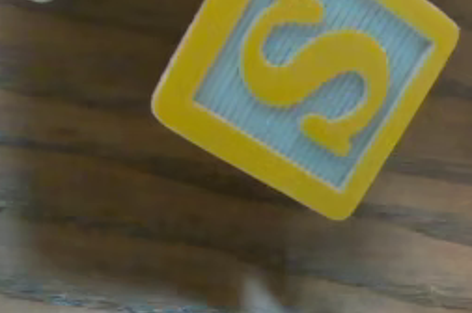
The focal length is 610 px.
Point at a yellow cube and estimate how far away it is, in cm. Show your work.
Location: (318, 45)
Edges: (205, 2), (407, 123)
Span in pixels = √((407 − 205)² + (123 − 2)²) = 235 px
Actual span ≈ 2.9 cm
Distance from the camera = focal length × actual span ÷ span in pixels = 610 × 2.9 ÷ 235 = 7.5 cm
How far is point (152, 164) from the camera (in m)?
0.104
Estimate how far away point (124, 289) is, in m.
0.109
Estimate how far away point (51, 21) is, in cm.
9.6
